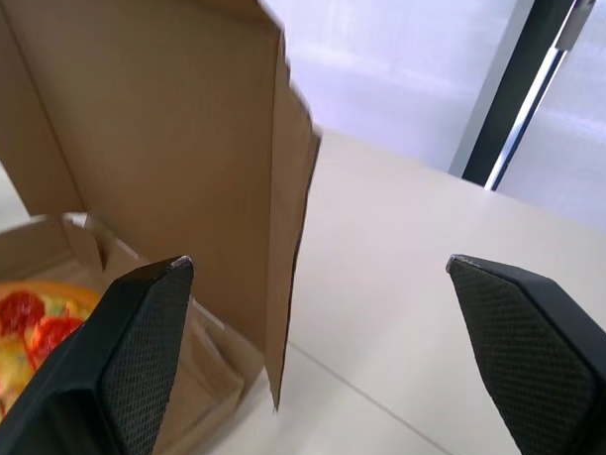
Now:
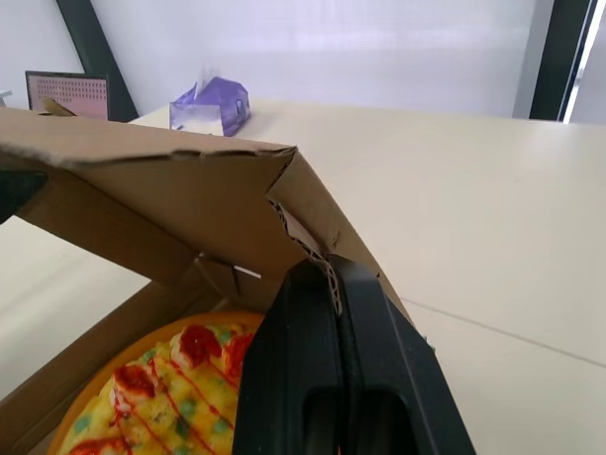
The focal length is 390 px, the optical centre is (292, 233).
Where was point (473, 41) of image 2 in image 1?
[428, 90]
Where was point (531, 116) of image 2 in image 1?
[463, 176]
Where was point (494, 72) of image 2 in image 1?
[440, 126]
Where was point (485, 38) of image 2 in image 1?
[439, 91]
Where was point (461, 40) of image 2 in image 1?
[418, 86]
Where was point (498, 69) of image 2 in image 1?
[444, 124]
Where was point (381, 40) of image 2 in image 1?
[347, 64]
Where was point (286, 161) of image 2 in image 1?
on the gripper
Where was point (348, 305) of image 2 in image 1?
on the gripper
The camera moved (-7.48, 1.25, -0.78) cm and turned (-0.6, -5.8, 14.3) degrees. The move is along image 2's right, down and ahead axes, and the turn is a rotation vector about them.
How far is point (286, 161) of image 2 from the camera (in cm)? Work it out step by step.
Same point in image 1: it moves with the camera, so can't triangulate
Depth by eye ≈ 7.2 cm
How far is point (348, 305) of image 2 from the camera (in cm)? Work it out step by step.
Same point in image 1: it moves with the camera, so can't triangulate
Depth by eye ≈ 6.8 cm
